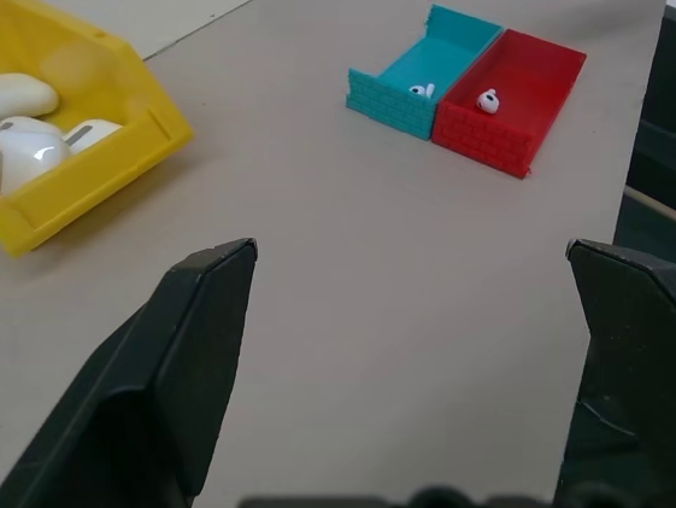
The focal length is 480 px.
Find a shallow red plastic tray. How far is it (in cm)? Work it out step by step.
Location: (530, 71)
Endpoints: (464, 75), (553, 120)
Size in pixels = √((553 - 464)² + (120 - 75)²) = 100 px
Real size ≈ 7.9 cm
Distance = focal length · real size / size in pixels = 480 · 7.9 / 100 = 37.9 cm
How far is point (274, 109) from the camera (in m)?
0.355
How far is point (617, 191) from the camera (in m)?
0.323
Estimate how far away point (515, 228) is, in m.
0.294
